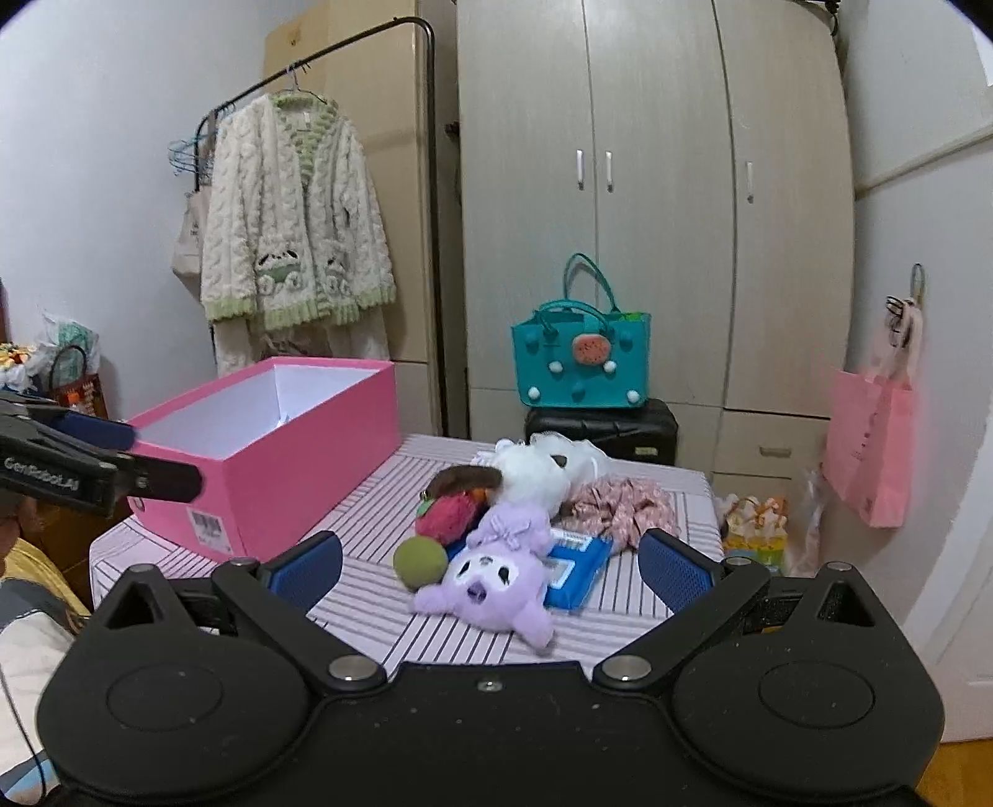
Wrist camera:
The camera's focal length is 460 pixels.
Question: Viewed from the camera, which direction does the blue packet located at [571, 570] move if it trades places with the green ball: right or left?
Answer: left

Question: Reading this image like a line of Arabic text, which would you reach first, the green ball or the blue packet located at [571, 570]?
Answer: the blue packet

